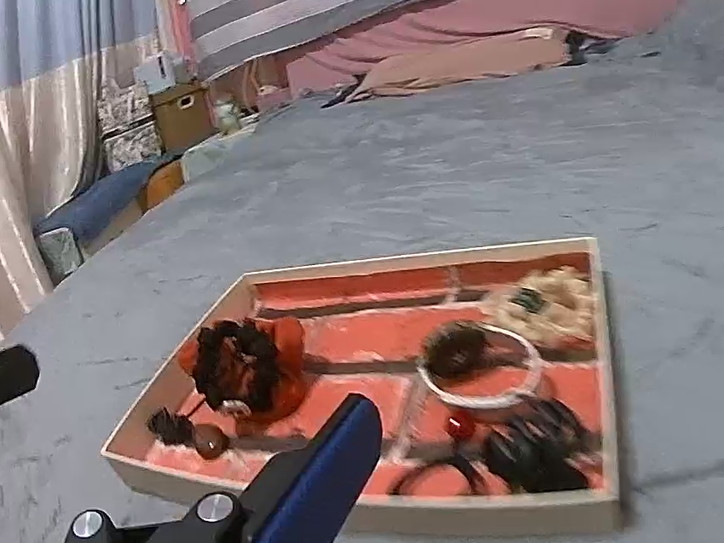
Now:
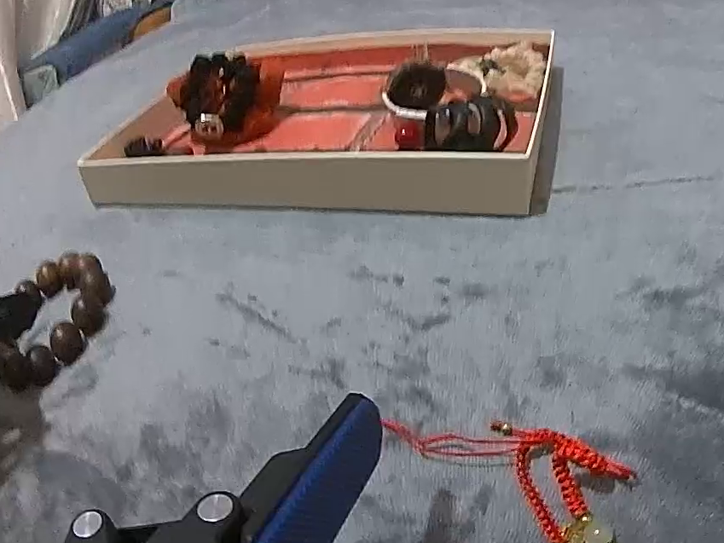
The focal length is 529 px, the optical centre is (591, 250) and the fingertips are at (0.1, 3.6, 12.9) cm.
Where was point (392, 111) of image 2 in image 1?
[437, 393]
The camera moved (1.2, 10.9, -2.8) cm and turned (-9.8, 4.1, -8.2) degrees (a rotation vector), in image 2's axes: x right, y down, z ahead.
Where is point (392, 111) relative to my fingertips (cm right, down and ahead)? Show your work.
Match in image 1: (437, 393)
Lens distortion: too large to triangulate
Depth by eye ~ 31.8 cm
Right of the camera ~ -12.9 cm
Down from the camera ~ -9.1 cm
From the fingertips = (right, down, depth) - fingertips = (-12.9, -9.1, 31.8) - (0.1, 3.6, 12.9) = (-13.0, -12.7, 18.9) cm
Is that point where the fingertips would close? no
